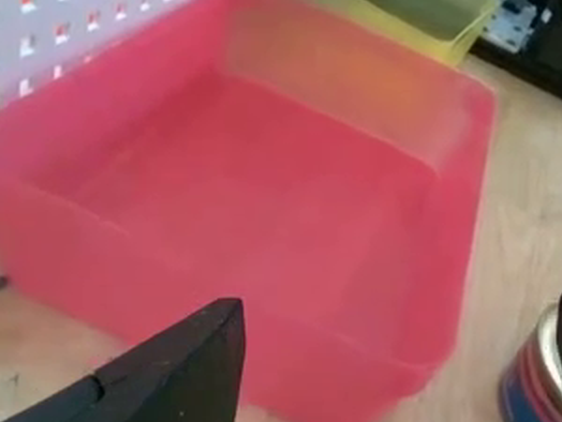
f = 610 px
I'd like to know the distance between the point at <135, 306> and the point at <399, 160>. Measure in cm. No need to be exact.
23
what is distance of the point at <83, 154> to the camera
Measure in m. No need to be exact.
0.31
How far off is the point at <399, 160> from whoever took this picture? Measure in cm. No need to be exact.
41
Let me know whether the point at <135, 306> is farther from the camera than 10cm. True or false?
true
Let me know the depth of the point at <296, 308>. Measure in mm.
291
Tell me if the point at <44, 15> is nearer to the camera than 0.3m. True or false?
true
